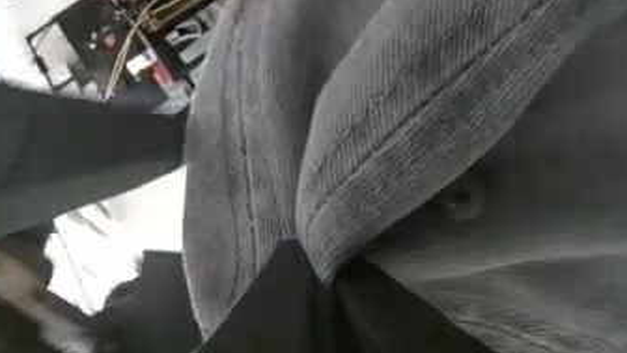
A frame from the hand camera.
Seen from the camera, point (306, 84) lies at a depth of 0.114 meters.
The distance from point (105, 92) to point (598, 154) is 4.955 meters.
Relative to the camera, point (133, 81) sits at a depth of 4.659 meters.
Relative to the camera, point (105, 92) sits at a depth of 4.714 meters.
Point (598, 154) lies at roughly 0.122 meters from the camera.
